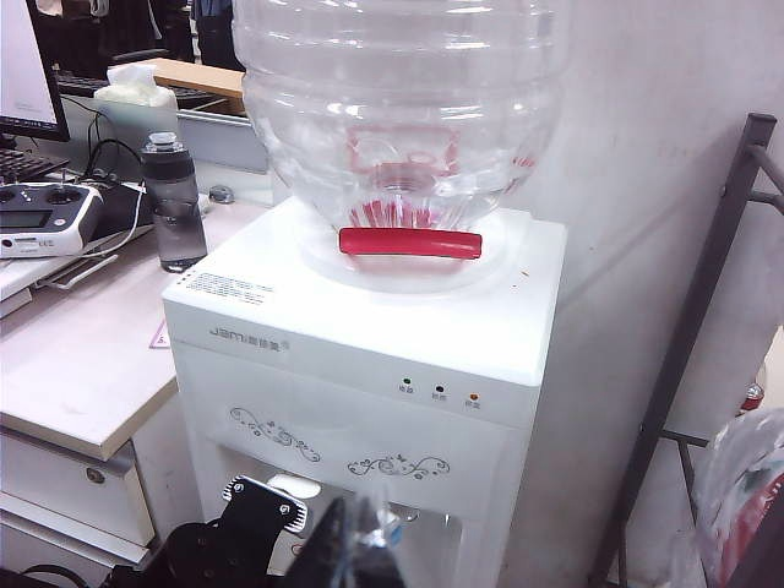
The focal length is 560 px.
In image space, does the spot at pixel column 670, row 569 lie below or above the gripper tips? The spot at pixel column 670, row 569 appears below the gripper tips in the frame.
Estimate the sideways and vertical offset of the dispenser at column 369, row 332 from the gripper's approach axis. Move the gripper 1.8 centimetres to the left and 15.3 centimetres down.
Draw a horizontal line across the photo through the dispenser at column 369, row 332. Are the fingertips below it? Yes.
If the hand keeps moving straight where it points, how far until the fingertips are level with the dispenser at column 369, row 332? Around 26.4 centimetres to go.
